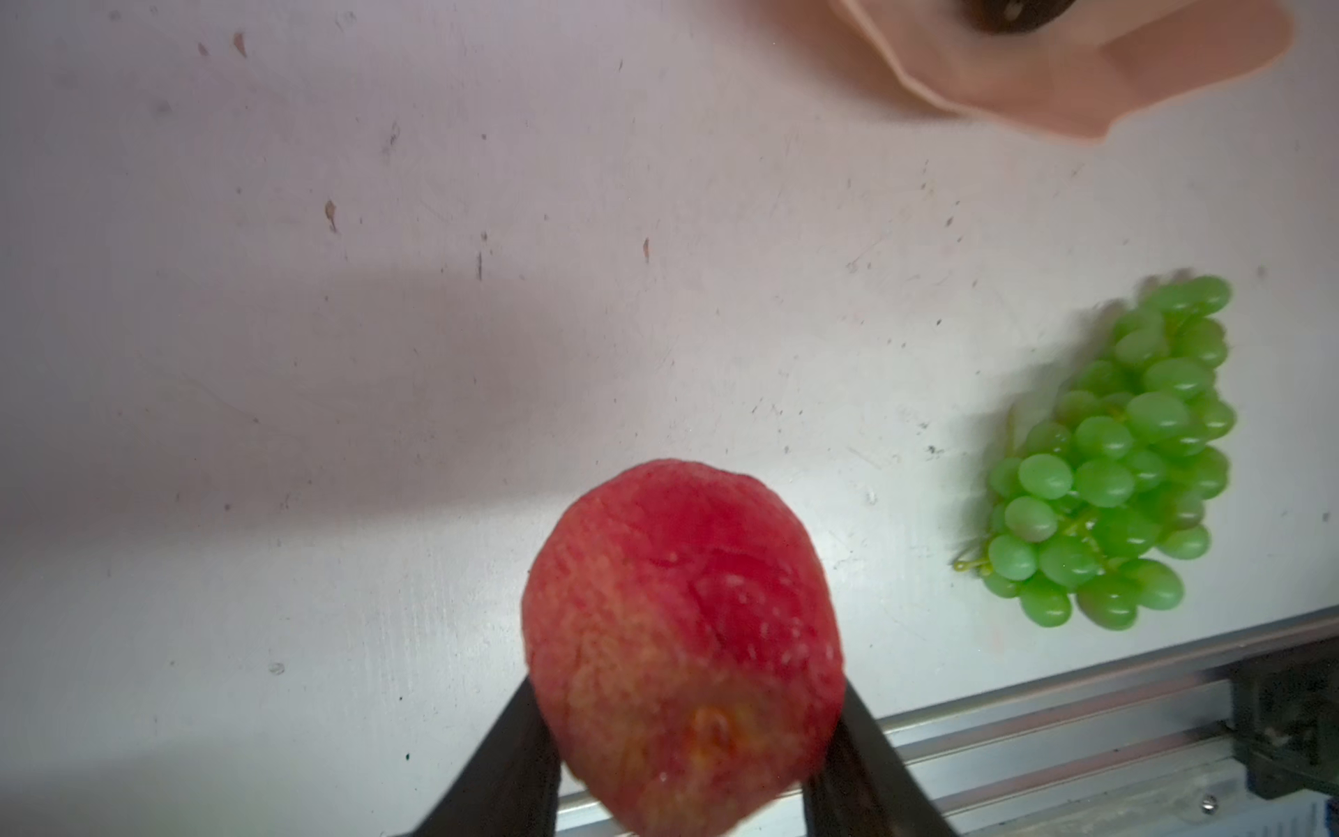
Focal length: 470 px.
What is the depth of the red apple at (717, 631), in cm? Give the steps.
Physical size ≈ 4.9 cm
Edge pixels: (542, 713), (825, 582)
Size in the image = √((825 − 542)² + (713 − 582)²) = 312 px
Depth = focal length × physical size ÷ size in the image = 470 × 4.9 ÷ 312 = 7.4 cm
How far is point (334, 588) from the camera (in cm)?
18.5
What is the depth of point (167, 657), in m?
0.176
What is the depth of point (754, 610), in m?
0.070
